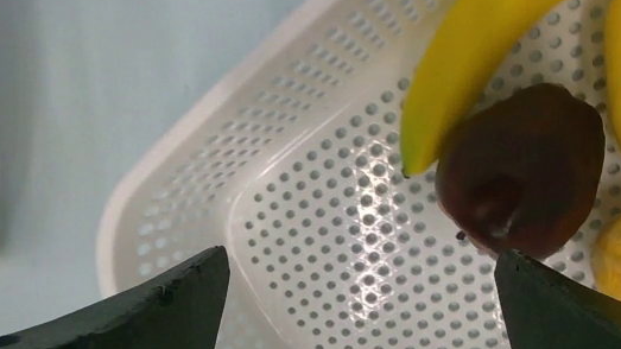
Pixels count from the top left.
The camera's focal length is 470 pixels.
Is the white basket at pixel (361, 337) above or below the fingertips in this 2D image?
below

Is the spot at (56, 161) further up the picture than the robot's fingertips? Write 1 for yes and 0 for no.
1

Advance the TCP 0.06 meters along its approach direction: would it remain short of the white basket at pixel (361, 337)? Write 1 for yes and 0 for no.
0

